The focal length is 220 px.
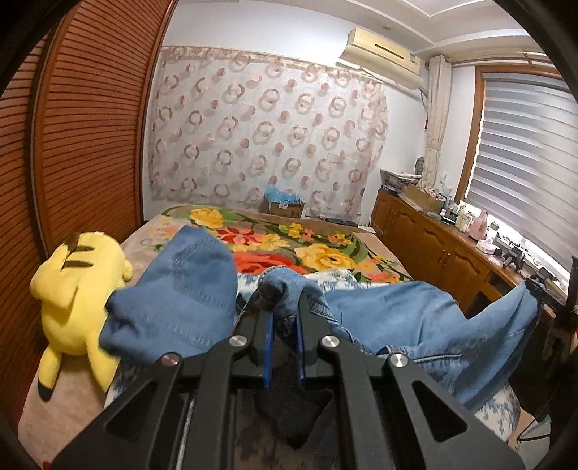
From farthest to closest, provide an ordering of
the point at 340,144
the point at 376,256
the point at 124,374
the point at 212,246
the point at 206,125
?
the point at 340,144
the point at 206,125
the point at 376,256
the point at 212,246
the point at 124,374

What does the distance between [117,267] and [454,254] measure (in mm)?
1798

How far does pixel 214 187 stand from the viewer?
1.984 metres

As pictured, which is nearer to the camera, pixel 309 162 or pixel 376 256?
pixel 376 256

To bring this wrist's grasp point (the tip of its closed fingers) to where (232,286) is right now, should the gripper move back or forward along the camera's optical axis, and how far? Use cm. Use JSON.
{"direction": "forward", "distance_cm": 21.5}

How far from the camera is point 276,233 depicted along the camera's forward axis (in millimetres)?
1282

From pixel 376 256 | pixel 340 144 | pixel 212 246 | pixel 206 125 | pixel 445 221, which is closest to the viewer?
pixel 212 246

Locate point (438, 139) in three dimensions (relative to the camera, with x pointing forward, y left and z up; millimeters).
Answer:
(1654, -1492, 995)

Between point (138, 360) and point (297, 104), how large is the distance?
2103 millimetres

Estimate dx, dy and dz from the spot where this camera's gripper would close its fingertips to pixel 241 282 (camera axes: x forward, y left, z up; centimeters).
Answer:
(27.4, 8.4, -4.5)

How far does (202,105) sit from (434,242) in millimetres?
2249

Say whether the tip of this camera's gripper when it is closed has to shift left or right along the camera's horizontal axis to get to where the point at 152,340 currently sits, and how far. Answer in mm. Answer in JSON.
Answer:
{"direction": "left", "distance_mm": 141}

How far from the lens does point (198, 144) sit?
1.780m

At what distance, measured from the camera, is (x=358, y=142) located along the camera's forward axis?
76.74 inches

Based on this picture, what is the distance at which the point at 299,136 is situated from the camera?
1.896 metres

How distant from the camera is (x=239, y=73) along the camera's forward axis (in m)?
1.544

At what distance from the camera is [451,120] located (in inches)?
60.04

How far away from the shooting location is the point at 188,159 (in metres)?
1.828

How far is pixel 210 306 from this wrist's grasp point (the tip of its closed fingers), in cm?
18.8

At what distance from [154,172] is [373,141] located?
219.7 cm

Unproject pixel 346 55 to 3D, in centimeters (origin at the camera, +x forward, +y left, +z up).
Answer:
(146.3, -54.5, 169.3)

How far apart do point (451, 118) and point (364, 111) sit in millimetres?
950

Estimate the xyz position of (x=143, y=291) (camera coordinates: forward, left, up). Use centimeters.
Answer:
(23.9, 18.6, -6.7)

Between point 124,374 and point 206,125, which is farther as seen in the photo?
point 206,125

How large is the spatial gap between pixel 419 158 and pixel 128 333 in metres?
2.760

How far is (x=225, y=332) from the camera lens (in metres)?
0.259
